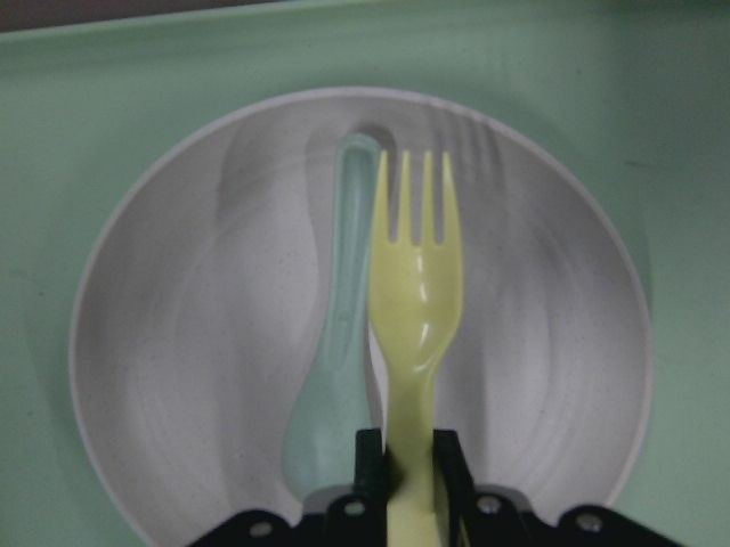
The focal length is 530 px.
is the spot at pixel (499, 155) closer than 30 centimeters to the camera yes
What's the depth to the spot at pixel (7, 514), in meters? 0.221 meters
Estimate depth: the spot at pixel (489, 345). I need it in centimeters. 20.0 centimeters
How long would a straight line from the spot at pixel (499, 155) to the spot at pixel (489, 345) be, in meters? 0.071 meters
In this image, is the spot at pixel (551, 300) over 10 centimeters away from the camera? yes
